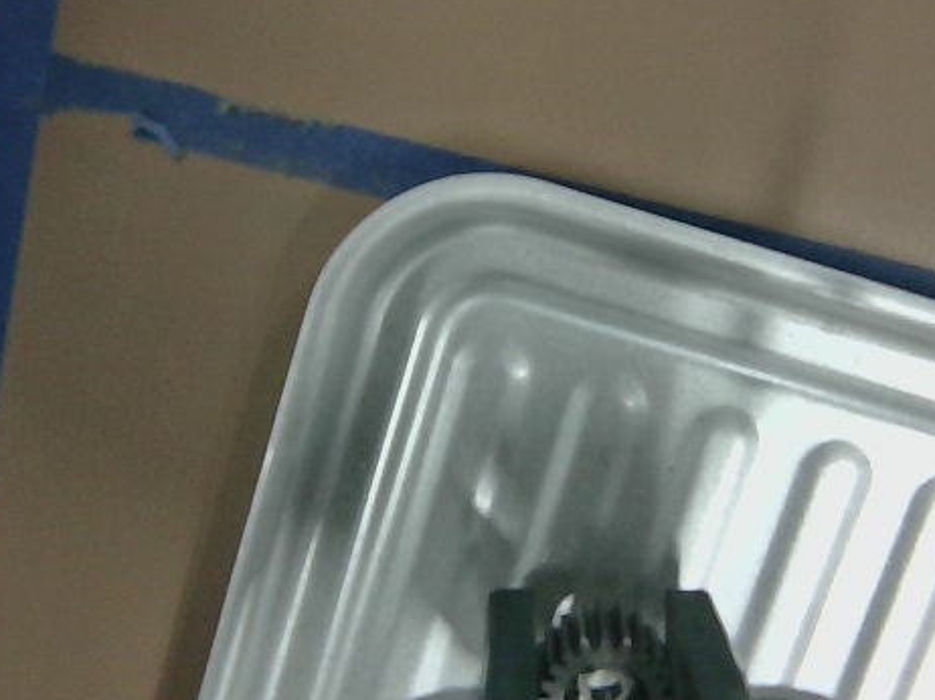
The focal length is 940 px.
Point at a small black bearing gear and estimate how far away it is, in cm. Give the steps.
Position in the image: (604, 690)
Edge pixels: (543, 682), (666, 682)
Size in pixels = 666 - 543 = 123 px
Physical size ≈ 1.7 cm
Distance from the camera = focal length × physical size / size in pixels = 940 × 1.7 / 123 = 13.0 cm
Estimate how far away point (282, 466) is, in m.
0.152
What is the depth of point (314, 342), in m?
0.149
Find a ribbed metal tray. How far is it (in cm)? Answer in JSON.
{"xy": [559, 391], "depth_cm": 14.9}
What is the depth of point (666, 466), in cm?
15.2
